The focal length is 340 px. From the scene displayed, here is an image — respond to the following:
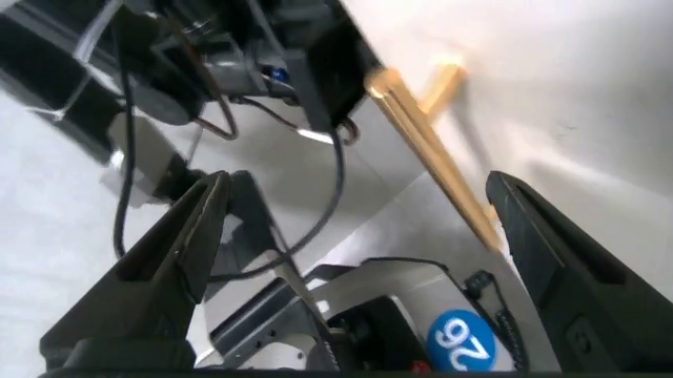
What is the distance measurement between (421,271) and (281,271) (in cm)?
32.2

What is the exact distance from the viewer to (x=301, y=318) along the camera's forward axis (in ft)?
1.465

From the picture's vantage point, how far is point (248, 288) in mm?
465

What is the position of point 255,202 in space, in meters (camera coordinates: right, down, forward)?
(-0.130, 0.022, 0.553)

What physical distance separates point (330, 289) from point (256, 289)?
32.1 cm

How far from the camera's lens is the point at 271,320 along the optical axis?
44.7 centimetres

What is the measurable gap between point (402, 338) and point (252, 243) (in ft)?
1.091

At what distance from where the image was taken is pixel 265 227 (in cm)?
51.8

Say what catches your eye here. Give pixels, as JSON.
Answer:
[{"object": "handle", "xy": [422, 142]}]

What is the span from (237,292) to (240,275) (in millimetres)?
23

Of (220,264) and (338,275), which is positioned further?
(338,275)

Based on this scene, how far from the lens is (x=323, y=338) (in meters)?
0.451

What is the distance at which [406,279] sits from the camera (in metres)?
0.677

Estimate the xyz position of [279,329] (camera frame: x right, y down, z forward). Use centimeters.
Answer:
(-7.3, 18.4, 44.5)

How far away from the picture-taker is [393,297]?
0.671m

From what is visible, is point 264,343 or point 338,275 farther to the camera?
point 338,275

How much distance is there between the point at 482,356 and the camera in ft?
1.814
